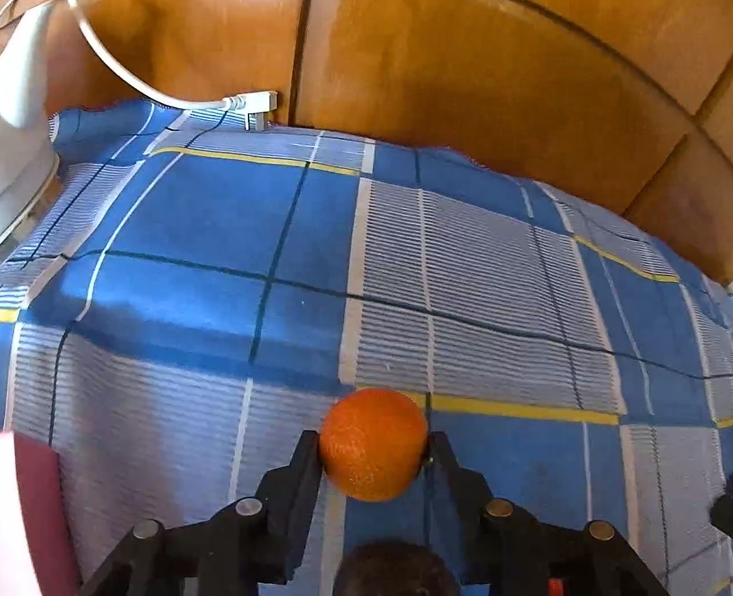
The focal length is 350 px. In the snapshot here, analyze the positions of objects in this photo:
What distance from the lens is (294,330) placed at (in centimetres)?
15.2

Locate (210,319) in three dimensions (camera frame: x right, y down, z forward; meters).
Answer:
(-0.069, 0.008, 0.143)

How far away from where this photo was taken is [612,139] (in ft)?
0.867

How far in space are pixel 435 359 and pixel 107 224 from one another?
20.1cm

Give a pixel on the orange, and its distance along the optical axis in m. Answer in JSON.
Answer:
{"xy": [373, 445], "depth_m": 0.096}

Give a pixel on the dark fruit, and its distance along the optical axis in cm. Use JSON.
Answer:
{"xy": [396, 594], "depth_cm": 8.1}

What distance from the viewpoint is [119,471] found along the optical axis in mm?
96

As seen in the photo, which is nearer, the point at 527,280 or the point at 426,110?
the point at 527,280

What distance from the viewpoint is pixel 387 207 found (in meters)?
0.218

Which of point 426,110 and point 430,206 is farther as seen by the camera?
point 426,110

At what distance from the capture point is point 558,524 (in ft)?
0.401

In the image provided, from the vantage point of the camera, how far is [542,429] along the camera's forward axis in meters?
0.151

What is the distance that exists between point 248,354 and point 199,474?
54 mm

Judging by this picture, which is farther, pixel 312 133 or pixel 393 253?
pixel 312 133

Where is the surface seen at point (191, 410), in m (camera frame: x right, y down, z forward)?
(-0.070, 0.043, 0.122)

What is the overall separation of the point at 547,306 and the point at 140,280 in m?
0.231

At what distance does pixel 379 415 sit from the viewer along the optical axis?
0.332 feet

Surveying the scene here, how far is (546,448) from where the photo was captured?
14.5 cm

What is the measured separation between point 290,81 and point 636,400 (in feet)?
1.176
